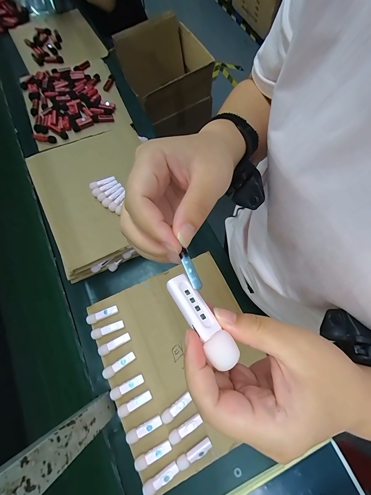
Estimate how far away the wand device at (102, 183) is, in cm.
57.5
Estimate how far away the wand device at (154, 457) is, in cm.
40.3
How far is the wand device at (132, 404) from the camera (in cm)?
42.9
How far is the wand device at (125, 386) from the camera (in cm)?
43.9
